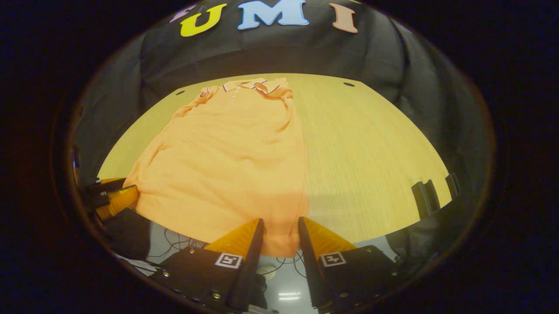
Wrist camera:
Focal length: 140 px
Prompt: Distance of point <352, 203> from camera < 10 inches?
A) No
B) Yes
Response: B

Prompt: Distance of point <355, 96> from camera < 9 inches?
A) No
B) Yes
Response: A

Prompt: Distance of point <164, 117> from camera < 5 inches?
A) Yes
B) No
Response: B

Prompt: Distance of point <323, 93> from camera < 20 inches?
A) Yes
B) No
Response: A

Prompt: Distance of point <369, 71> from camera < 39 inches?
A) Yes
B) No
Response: A

